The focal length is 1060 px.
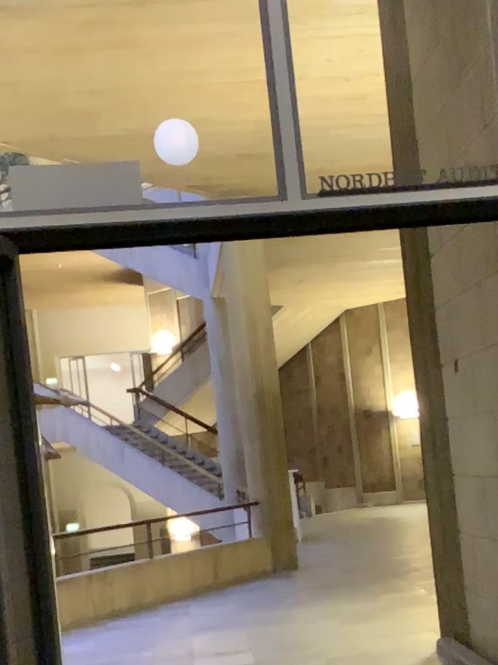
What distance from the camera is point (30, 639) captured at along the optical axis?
275cm

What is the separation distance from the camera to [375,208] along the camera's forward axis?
3.11 meters

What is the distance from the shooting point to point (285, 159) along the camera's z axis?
10.2 ft

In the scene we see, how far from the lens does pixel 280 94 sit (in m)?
3.13

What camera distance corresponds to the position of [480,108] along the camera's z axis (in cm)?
442

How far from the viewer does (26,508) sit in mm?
2632
